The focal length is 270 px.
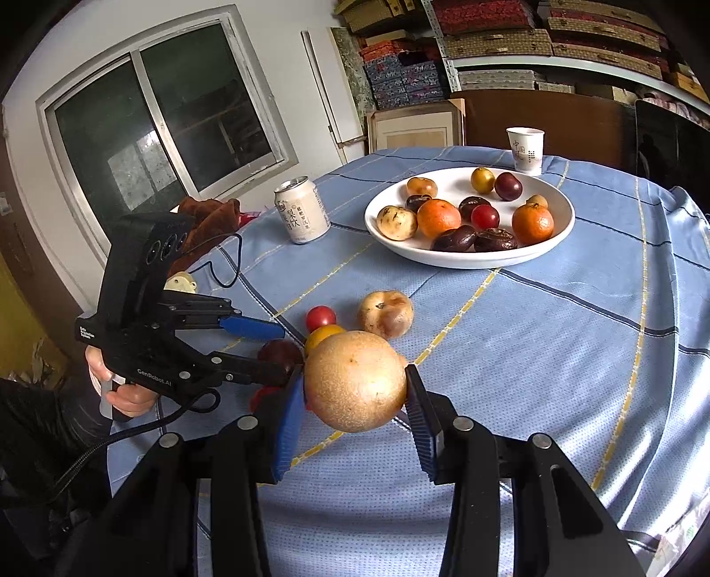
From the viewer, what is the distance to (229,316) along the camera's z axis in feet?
0.76

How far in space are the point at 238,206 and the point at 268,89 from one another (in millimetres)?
854

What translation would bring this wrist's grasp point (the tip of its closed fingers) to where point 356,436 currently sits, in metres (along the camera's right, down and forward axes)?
(-0.002, 0.052, 0.037)

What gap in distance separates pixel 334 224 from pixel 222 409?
0.32m

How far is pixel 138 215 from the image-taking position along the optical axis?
12.2cm

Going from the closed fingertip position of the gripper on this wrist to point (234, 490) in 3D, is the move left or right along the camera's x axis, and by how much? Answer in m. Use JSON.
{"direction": "left", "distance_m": 0.030}

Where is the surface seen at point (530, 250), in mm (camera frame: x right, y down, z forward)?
(145, -43, 192)

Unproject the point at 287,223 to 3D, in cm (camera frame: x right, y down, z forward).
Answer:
(-10.1, -11.5, 37.9)

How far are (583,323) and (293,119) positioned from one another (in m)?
1.60

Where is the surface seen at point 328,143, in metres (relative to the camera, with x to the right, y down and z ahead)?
(-0.170, -0.956, 1.438)

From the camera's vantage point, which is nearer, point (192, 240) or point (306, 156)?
point (192, 240)

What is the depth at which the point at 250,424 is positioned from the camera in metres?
0.07

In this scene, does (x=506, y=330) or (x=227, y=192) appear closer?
(x=506, y=330)

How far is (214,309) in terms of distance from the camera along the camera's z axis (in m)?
0.23

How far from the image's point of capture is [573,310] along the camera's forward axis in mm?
177

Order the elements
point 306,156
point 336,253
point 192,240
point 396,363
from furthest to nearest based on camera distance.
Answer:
point 306,156 → point 192,240 → point 336,253 → point 396,363

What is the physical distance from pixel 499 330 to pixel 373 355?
133 mm

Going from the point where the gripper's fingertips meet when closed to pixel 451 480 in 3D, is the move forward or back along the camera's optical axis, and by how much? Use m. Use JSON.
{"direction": "back", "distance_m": 0.064}

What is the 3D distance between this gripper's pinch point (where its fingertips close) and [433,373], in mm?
78

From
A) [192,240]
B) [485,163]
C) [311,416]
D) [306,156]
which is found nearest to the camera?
[311,416]

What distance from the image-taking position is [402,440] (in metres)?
0.15

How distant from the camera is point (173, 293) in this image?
223 mm

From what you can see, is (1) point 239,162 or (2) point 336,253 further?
(1) point 239,162

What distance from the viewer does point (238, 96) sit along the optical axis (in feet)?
3.54

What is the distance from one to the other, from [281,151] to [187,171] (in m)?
0.55

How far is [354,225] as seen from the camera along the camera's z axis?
397 millimetres

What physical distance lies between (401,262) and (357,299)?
0.218 ft
